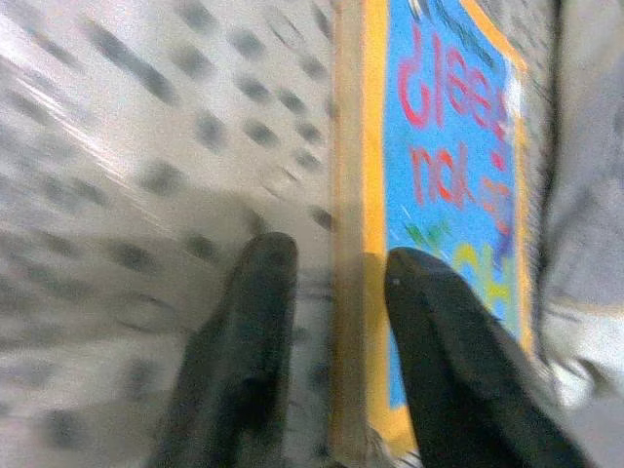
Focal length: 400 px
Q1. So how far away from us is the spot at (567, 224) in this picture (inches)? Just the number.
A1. 9.9

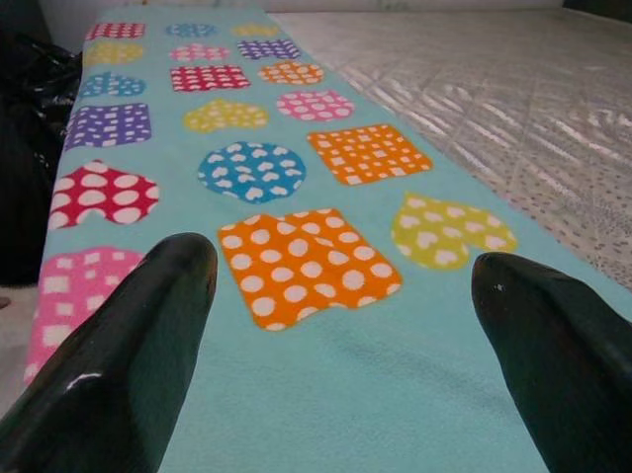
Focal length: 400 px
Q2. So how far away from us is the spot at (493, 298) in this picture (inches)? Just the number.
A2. 3.7

